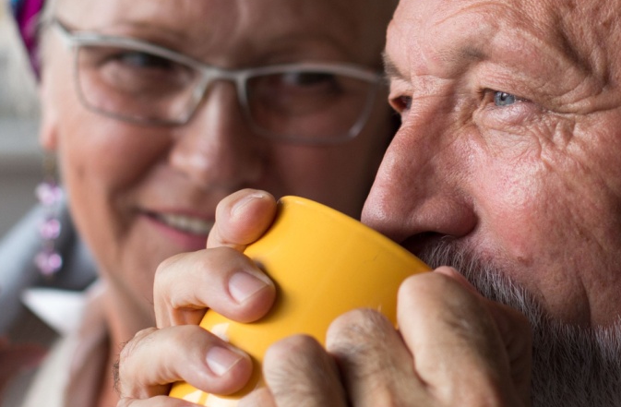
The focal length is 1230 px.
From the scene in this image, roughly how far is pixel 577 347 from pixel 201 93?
0.56 m

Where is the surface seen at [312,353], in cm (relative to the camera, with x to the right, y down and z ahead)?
(0, 8, 65)

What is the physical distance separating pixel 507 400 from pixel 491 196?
0.19m

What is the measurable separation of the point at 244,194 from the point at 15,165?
155cm

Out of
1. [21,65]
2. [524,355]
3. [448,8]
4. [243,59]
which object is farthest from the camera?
[21,65]

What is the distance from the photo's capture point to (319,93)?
4.10 ft

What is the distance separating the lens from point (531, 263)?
0.77 m

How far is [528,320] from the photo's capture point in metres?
0.74

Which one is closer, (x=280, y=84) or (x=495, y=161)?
(x=495, y=161)

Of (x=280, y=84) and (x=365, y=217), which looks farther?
(x=280, y=84)

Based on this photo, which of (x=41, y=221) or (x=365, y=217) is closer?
(x=365, y=217)

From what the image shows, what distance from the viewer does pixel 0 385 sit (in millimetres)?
1207

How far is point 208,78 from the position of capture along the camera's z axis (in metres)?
1.22

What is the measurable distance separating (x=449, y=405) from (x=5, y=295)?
1024mm

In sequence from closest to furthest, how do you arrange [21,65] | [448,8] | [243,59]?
[448,8] → [243,59] → [21,65]

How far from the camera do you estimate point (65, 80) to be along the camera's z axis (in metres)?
1.30

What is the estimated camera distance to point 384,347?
653 mm

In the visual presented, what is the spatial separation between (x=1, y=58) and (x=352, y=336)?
1.90m

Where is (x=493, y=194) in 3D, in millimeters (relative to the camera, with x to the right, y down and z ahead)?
(119, -6, 790)

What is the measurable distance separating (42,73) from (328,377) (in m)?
0.83

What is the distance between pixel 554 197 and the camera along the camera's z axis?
0.77 metres

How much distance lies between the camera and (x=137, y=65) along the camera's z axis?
1.26 m

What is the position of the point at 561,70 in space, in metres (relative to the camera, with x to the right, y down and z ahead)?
(0.16, -0.08, 0.77)
